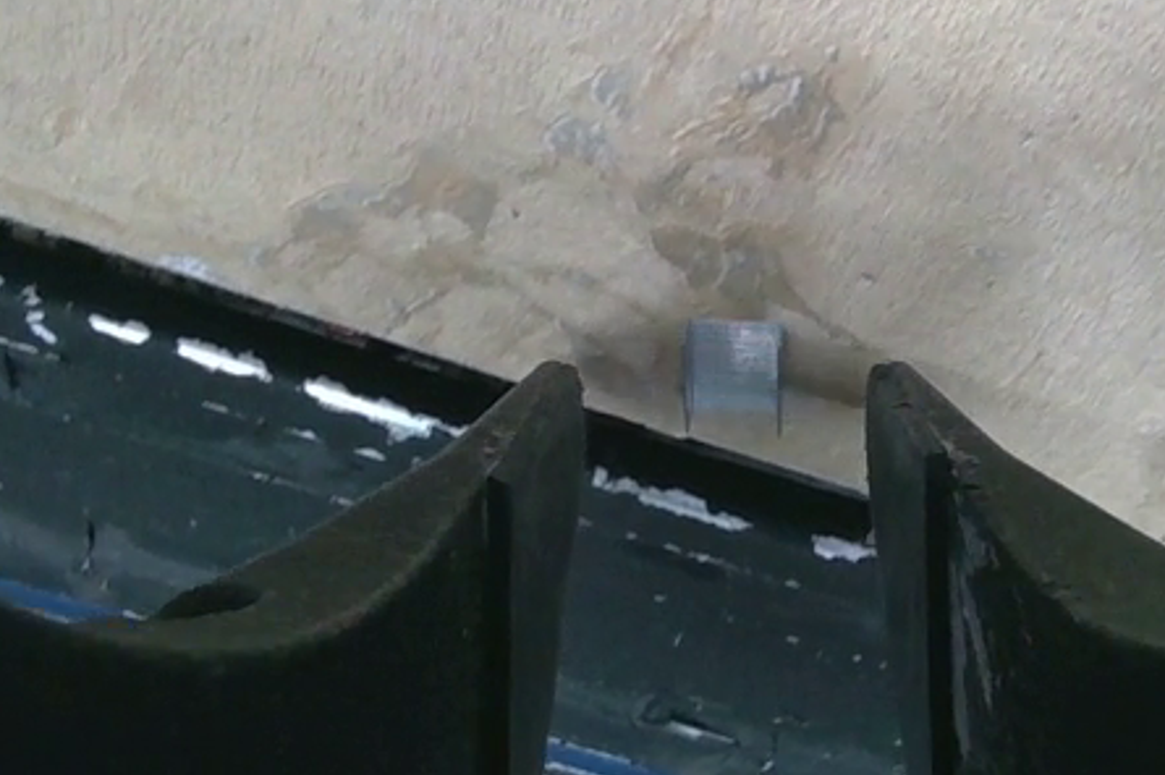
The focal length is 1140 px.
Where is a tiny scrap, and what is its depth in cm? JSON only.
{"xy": [734, 349], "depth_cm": 15.2}
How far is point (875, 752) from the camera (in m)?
0.186
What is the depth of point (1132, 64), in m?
0.127
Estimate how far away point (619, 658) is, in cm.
18.1
